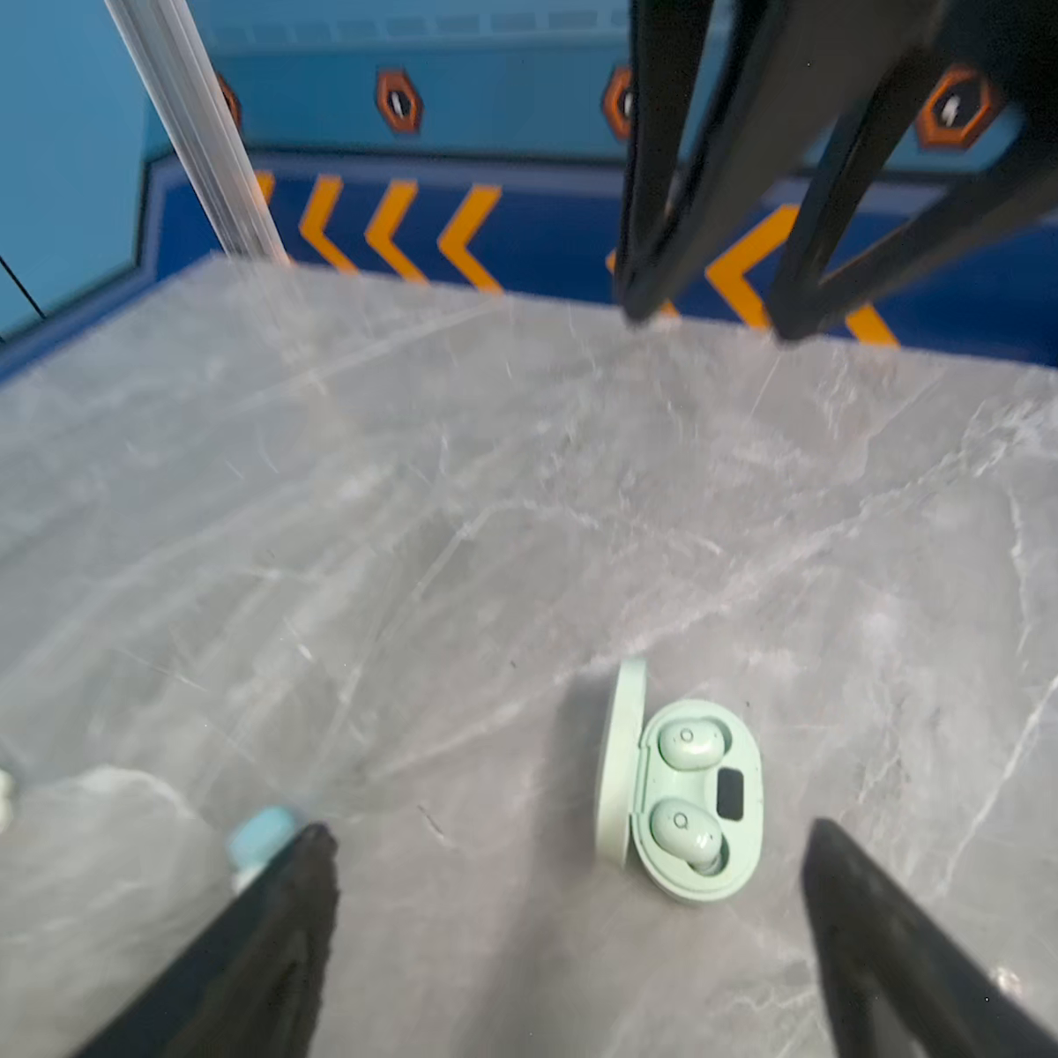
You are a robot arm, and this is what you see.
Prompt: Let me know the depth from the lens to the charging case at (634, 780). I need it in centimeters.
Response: 18.1 cm

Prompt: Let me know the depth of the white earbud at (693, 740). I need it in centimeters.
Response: 19.7 cm

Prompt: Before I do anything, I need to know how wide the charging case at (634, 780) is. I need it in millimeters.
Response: 53 mm

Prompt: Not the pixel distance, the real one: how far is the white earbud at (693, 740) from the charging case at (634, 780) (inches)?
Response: 1.1 in

